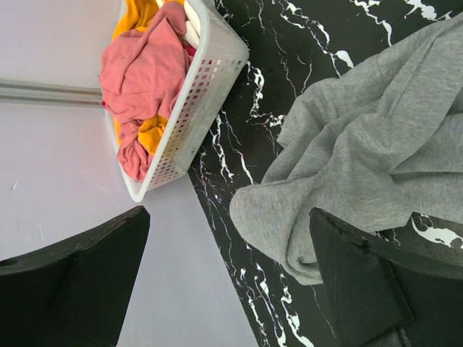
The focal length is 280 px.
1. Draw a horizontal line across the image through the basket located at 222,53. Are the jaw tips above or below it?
Below.
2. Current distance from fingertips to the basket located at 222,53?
Roughly 257 millimetres.
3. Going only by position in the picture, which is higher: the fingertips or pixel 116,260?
The fingertips.
